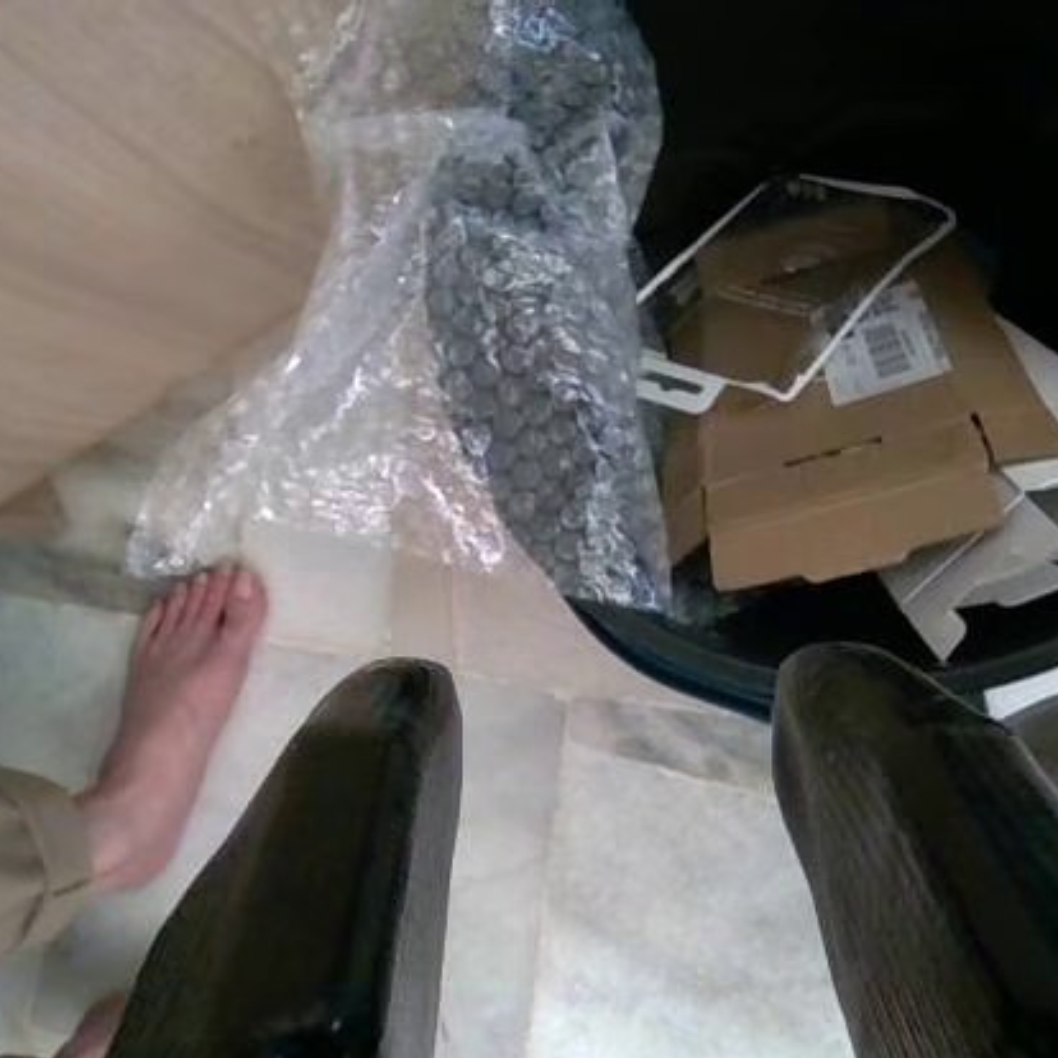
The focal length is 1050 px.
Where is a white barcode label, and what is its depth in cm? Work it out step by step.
Position in the image: (895, 351)
Endpoints: (831, 358), (933, 324)
Size in the image = sqrt((933 - 831)^2 + (358 - 324)^2) = 108 px
True size ≈ 4.5 cm
Distance = focal length * true size / size in the image = 1050 * 4.5 / 108 = 43.8 cm
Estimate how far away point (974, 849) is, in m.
0.06
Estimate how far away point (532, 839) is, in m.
0.67
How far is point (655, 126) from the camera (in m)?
0.39
